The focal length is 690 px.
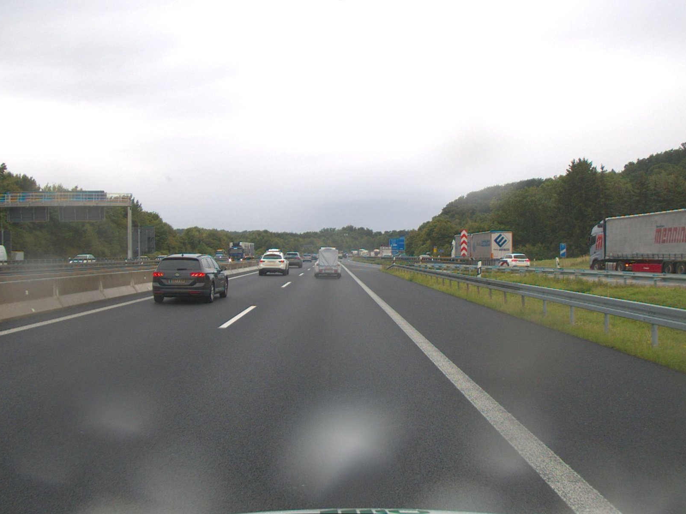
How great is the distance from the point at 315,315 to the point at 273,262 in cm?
3100

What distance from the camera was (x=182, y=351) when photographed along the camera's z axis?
35.3 feet

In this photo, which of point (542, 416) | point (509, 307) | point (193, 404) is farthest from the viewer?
point (509, 307)

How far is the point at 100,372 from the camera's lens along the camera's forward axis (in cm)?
892

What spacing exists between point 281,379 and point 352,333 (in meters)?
5.15

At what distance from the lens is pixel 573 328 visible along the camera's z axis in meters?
14.4

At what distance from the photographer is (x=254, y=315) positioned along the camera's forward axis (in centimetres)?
1725

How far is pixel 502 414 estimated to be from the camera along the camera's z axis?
6.82 metres

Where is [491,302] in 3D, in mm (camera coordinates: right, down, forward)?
(4637, 1366, 21665)

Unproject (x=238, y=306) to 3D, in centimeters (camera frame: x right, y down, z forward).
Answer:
(-305, 136, 2011)

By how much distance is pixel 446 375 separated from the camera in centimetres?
903

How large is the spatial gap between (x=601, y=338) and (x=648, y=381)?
449cm

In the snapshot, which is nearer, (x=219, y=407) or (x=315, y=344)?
(x=219, y=407)

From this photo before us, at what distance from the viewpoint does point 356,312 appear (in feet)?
59.5

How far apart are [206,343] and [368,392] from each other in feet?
16.3

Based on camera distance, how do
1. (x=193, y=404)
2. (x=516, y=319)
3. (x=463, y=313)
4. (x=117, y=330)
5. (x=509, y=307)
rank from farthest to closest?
(x=509, y=307)
(x=463, y=313)
(x=516, y=319)
(x=117, y=330)
(x=193, y=404)

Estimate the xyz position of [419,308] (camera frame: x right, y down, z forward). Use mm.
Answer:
(2189, 1412, 19914)

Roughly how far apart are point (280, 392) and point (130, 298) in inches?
646

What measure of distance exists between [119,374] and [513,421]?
5013 mm

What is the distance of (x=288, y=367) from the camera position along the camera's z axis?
926 centimetres

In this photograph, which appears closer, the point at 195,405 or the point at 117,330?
the point at 195,405

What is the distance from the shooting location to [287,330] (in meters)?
14.2

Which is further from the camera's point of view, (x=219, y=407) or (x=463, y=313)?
(x=463, y=313)
